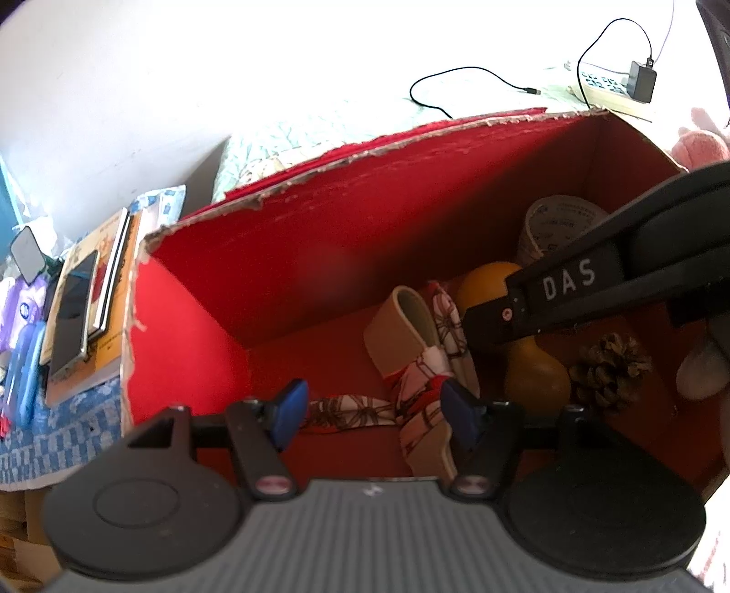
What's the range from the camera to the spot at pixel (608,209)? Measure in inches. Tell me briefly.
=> The depth is 7.8 in.
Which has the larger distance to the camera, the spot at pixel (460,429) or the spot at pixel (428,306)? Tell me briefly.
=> The farther one is the spot at pixel (428,306).
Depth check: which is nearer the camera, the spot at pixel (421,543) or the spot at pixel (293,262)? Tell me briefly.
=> It looks like the spot at pixel (421,543) is nearer.
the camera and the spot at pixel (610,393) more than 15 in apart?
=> No
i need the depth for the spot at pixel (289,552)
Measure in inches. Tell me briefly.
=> 1.6 in.
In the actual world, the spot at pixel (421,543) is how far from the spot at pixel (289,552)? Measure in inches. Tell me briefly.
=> About 0.8 in, straight-line.
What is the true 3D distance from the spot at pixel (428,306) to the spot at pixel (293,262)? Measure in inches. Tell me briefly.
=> Close to 3.3 in.
